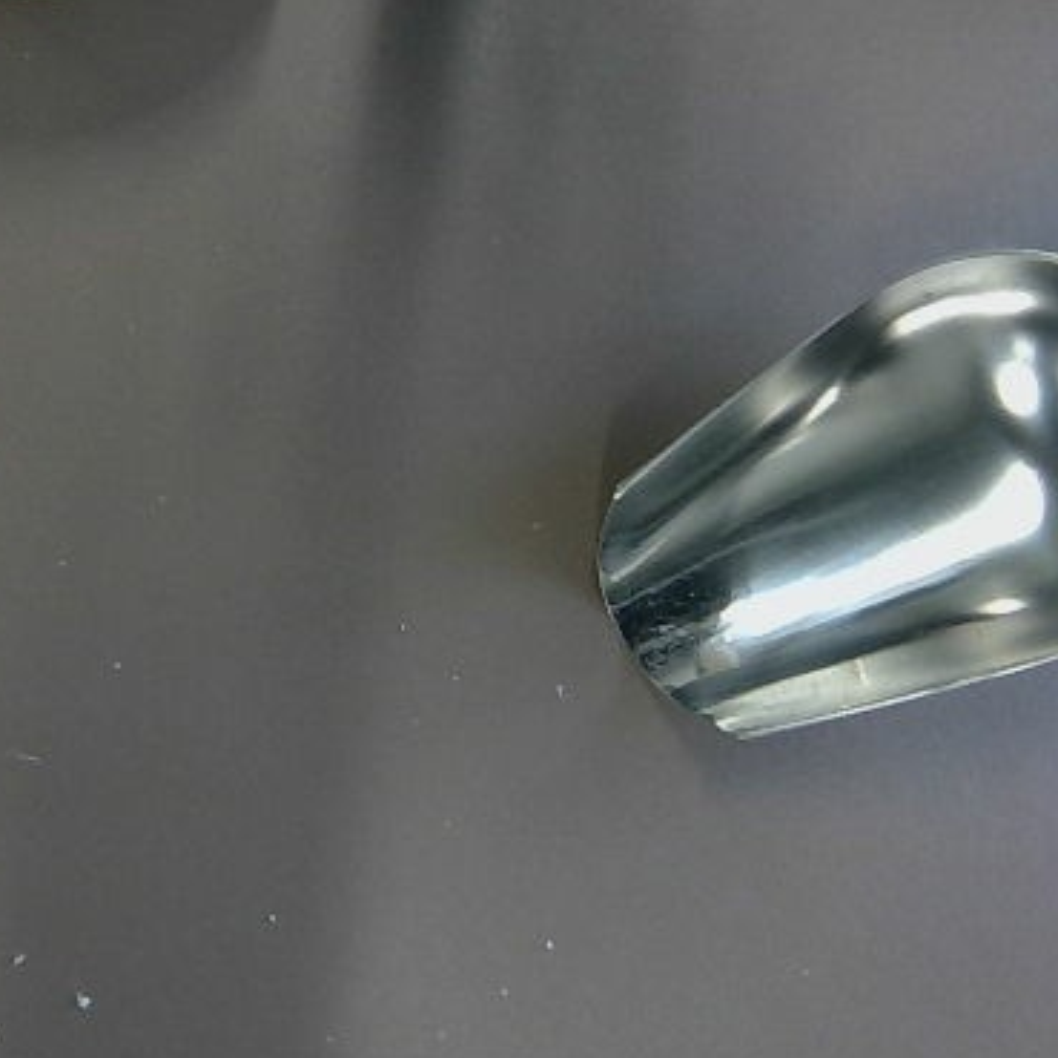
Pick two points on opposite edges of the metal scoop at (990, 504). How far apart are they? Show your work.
Actual size ≈ 10.0 cm
Endpoints: (929, 270), (1033, 664)
Size in the image = √((1033 - 929)² + (664 - 270)²) = 407 px
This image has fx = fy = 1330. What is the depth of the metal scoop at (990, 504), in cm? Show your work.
Depth = focal length · actual size / size in the image = 1330 · 10.0 / 407 = 32.7 cm
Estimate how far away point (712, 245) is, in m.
0.358
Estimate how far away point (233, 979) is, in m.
0.333
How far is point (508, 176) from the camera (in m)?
0.360
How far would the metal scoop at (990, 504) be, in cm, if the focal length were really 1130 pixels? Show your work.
Depth = focal length · actual size / size in the image = 1130 · 10.0 / 407 = 27.8 cm
